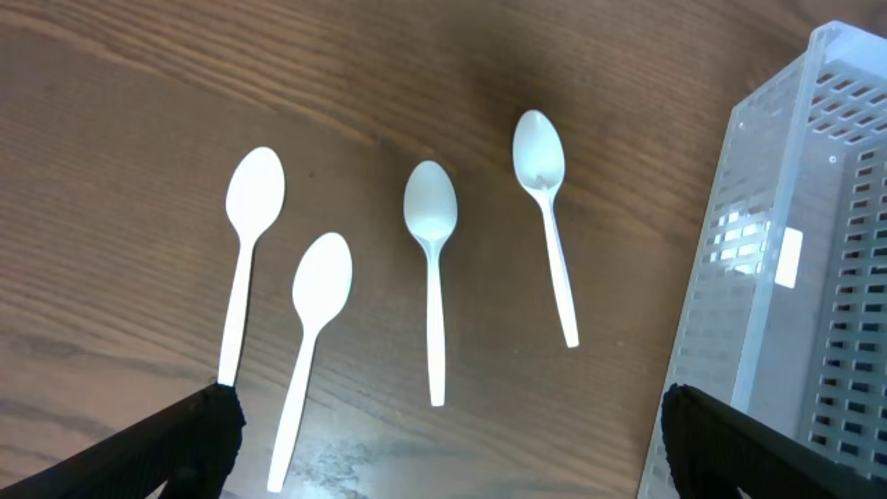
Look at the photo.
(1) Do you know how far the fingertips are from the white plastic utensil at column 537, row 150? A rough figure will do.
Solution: 26 cm
